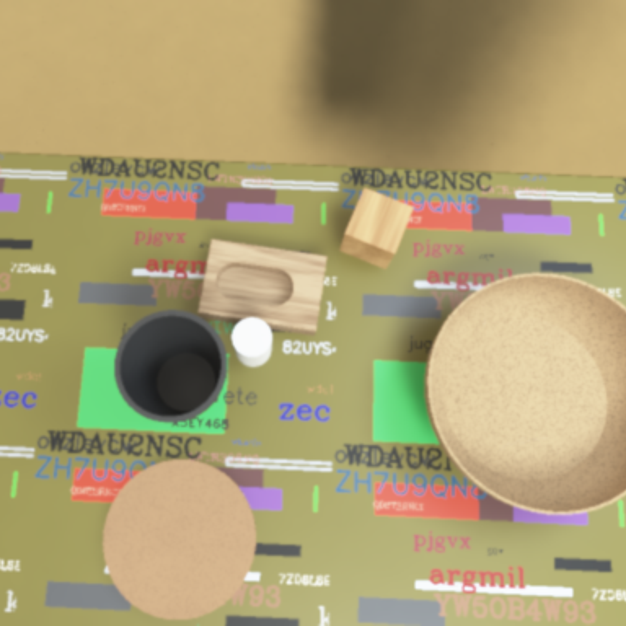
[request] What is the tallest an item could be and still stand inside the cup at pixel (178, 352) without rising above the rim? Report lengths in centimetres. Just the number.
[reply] 6.8
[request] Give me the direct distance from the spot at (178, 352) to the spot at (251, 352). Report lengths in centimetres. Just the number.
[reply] 5.5
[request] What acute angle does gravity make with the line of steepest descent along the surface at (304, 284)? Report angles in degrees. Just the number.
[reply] 90
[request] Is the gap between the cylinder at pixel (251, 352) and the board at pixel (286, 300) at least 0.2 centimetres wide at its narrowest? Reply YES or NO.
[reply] YES
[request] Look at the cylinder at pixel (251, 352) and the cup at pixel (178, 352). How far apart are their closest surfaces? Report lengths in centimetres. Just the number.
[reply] 1.0
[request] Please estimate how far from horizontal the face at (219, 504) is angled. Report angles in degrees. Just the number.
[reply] 0
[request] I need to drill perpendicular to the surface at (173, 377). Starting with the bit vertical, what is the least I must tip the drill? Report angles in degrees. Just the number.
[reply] 0
